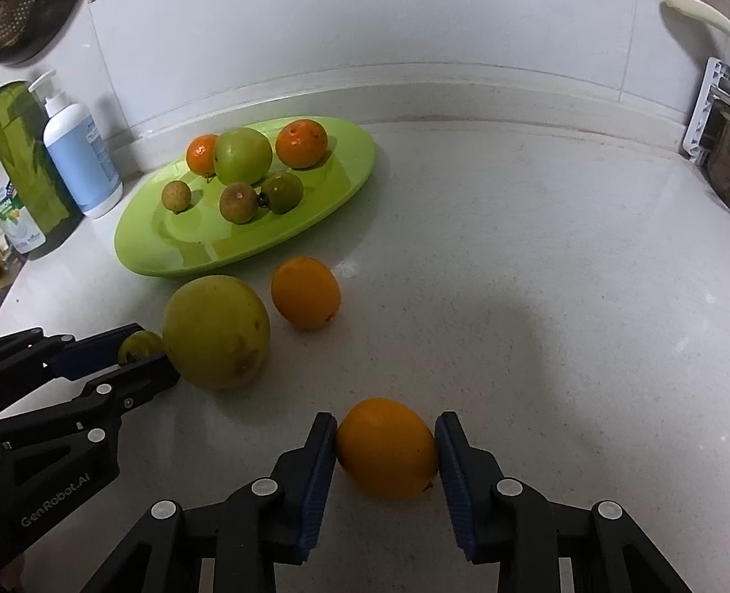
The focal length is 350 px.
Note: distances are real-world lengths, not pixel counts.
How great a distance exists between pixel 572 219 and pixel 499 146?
4.56 inches

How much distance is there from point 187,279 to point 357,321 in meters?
0.121

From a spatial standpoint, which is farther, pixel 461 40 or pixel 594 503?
pixel 461 40

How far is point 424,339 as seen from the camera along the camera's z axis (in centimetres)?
16.1

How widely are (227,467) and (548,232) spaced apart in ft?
0.749

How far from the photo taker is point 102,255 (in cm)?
25.1

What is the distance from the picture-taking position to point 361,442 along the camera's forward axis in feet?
0.336

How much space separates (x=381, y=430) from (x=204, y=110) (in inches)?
14.99

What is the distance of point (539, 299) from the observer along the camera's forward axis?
0.170 m

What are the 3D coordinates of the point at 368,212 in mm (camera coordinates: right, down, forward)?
(2, -57, 230)

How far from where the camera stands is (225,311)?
0.130 metres

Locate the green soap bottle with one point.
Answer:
(14, 165)

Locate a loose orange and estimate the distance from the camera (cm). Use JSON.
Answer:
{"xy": [306, 292], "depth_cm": 15.5}

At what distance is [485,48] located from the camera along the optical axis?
27.7 cm

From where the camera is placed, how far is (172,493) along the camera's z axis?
120mm

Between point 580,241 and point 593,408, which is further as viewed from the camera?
point 580,241

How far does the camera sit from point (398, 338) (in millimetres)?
163

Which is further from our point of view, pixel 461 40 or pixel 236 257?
pixel 461 40

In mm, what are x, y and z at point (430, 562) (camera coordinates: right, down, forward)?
(23, 96, 97)
